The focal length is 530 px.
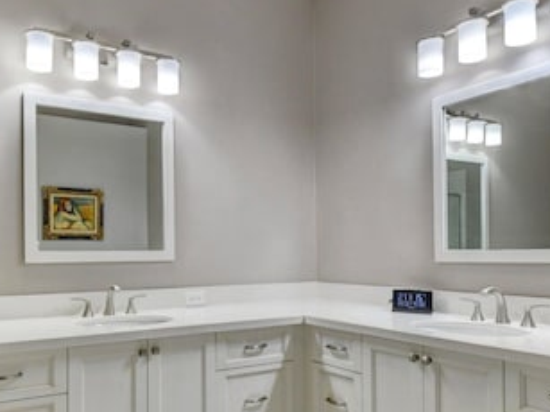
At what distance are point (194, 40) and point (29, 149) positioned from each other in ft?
3.36

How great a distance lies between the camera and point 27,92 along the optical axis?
218 centimetres

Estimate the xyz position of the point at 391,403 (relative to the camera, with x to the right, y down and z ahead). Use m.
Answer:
(0.41, 0.71, 1.86)

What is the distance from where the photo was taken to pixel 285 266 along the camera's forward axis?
2924mm

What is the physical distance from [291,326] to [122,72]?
1.36 meters

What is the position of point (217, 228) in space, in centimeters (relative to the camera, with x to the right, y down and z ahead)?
(-30, 12, 269)

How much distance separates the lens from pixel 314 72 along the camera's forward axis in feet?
10.4

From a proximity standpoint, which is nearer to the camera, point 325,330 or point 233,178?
point 325,330

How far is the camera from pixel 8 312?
2.04m

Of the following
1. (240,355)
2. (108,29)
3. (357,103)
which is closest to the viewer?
(240,355)

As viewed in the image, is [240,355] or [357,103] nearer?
[240,355]

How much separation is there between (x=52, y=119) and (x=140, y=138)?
40 cm

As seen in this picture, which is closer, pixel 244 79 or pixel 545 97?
pixel 545 97

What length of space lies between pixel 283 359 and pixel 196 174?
40.1 inches

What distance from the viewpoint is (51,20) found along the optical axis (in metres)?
2.28

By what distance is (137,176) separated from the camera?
244 cm

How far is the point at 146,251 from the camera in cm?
243

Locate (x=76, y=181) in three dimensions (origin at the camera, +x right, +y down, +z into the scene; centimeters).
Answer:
(-88, -10, 227)

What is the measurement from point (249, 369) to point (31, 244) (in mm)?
1052

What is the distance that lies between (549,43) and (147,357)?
1.88 m

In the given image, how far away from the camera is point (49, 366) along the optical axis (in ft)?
5.41

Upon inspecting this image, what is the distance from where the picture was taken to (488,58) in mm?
2305

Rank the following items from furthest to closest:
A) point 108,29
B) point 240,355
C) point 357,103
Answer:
1. point 357,103
2. point 108,29
3. point 240,355
